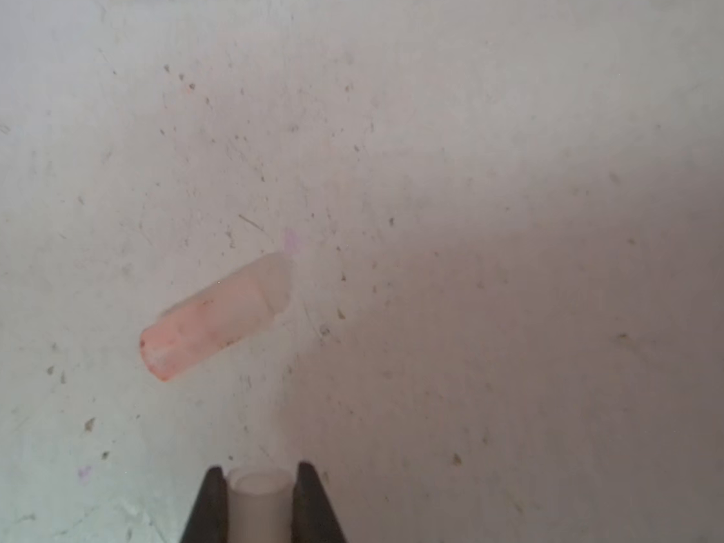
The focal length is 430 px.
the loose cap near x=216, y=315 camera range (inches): 4.8
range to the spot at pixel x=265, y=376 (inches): 4.8
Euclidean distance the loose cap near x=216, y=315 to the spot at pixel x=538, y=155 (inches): 4.0
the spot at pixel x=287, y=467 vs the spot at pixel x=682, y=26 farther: spot at pixel x=682, y=26
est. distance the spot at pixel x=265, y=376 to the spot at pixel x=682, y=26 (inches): 5.8
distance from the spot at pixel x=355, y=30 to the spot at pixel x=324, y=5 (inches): 0.5
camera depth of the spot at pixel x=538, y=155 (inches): 5.3
